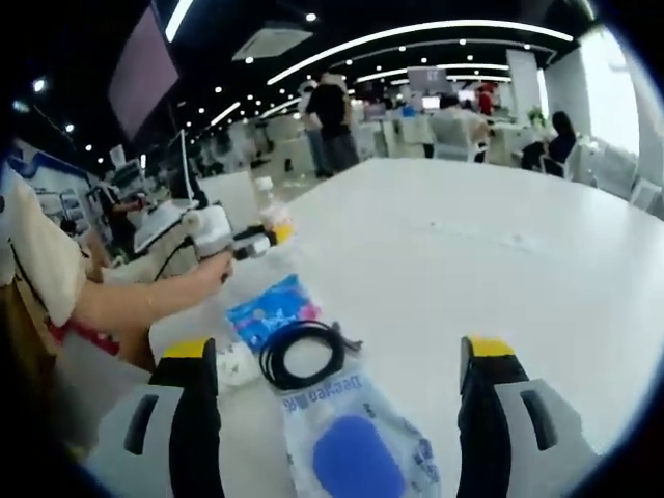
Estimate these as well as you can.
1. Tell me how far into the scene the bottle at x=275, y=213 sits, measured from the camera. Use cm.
approx. 40 centimetres
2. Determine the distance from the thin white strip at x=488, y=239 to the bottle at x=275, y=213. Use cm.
approx. 41 centimetres
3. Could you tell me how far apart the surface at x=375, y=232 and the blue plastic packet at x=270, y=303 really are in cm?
approx. 26 centimetres
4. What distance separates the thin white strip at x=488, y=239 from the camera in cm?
approx. 36 centimetres
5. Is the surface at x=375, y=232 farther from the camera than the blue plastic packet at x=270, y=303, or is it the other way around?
the surface at x=375, y=232
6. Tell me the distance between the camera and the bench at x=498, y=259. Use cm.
approx. 31 centimetres
